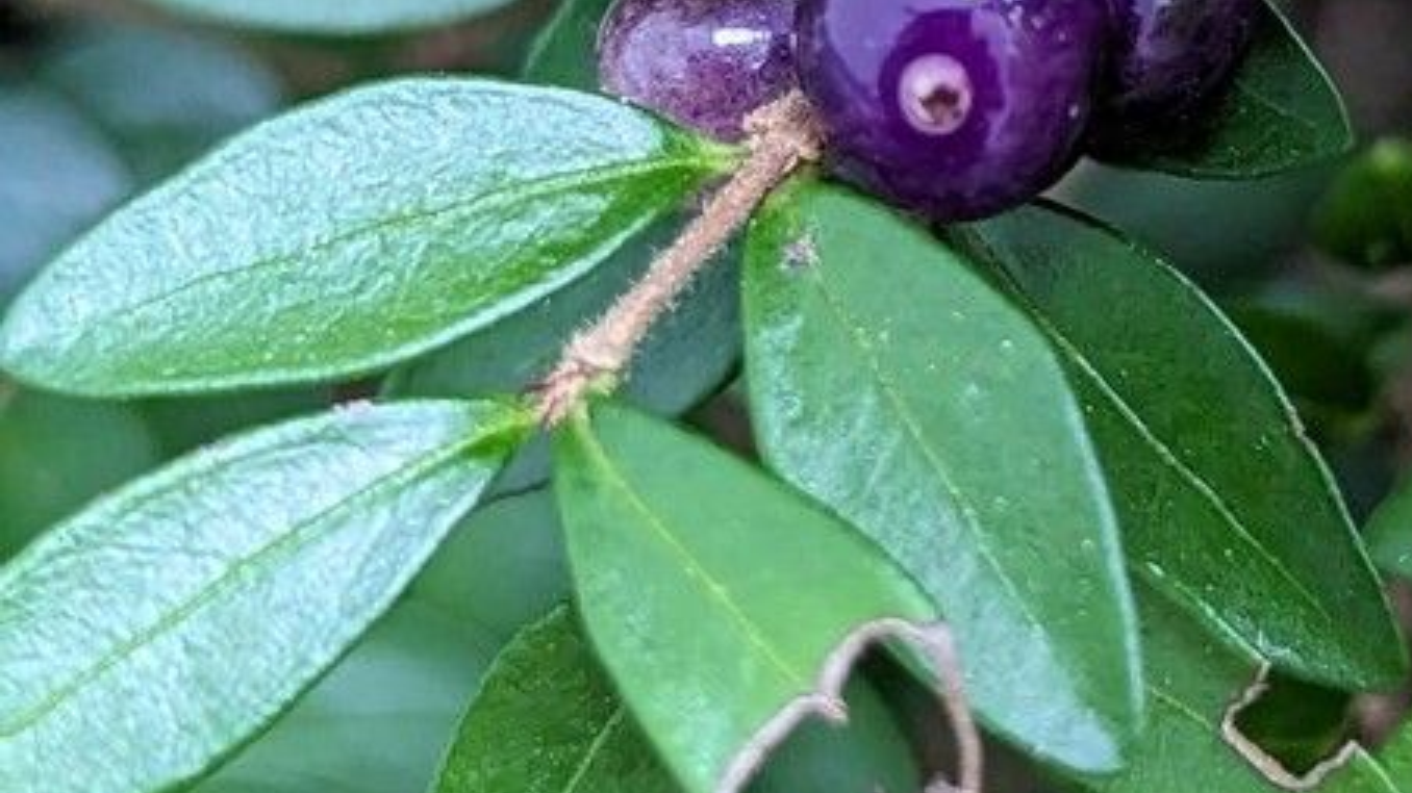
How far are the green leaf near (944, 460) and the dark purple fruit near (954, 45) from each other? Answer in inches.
0.3 inches
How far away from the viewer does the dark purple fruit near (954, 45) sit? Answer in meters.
0.077 meters
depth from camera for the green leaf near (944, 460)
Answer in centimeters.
7.7 centimeters
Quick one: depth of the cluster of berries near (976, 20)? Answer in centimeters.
7.7 centimeters
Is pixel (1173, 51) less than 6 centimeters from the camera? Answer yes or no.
no
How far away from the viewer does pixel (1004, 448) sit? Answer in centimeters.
7.7 centimeters
